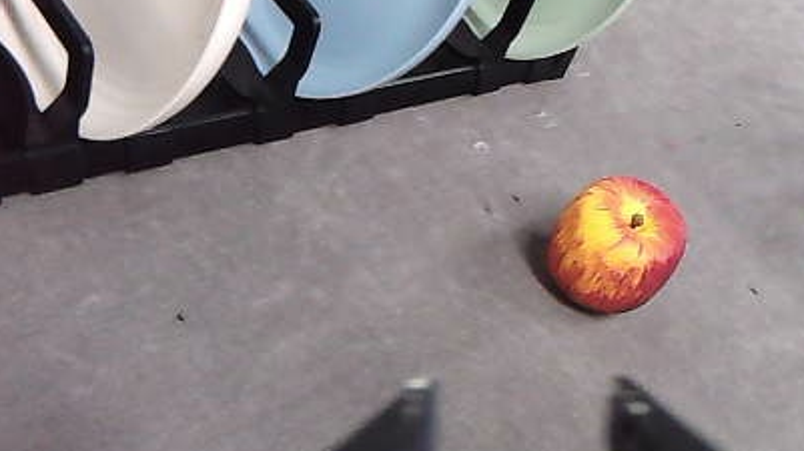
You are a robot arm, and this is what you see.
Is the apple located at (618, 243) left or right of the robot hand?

right

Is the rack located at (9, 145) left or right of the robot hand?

left

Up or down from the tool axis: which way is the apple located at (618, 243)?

down

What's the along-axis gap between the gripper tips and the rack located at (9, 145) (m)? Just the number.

0.283

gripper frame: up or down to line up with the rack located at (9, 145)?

down

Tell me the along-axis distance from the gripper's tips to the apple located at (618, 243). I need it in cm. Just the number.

32.3

